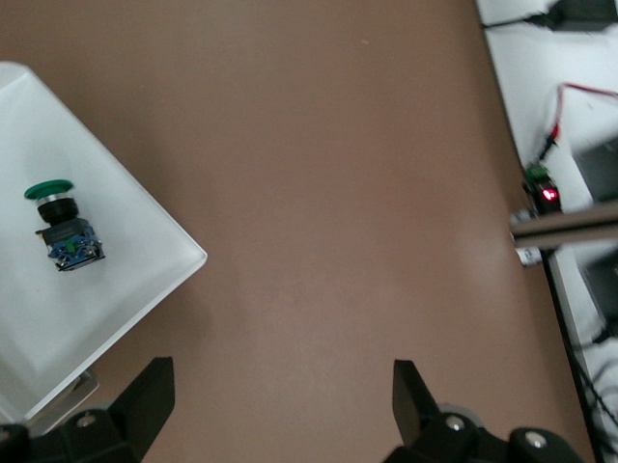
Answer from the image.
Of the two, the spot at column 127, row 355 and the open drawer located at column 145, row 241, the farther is the spot at column 127, row 355.
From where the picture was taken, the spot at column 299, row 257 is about 47.4 cm away.
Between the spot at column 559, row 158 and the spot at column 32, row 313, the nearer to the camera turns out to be the spot at column 32, row 313.
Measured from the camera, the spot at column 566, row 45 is 59.0 cm away.
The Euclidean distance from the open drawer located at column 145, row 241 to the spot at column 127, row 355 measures 14.9 cm.
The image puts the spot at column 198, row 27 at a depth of 48.0 cm.
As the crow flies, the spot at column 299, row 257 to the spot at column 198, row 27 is 32.5 cm.
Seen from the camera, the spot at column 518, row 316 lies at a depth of 52.7 cm.
